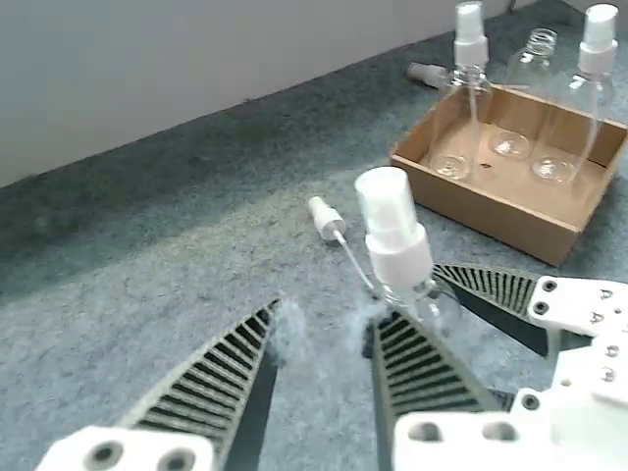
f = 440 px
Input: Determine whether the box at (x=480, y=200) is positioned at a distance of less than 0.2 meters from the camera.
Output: no
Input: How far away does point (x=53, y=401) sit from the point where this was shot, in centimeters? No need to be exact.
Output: 30 centimeters
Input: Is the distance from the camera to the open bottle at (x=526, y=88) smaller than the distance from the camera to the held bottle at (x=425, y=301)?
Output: no
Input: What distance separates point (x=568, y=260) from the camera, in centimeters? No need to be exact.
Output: 35 centimeters
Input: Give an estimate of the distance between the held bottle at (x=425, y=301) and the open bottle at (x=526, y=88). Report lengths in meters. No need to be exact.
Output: 0.32 meters
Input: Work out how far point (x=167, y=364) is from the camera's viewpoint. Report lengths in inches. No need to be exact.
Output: 12 inches
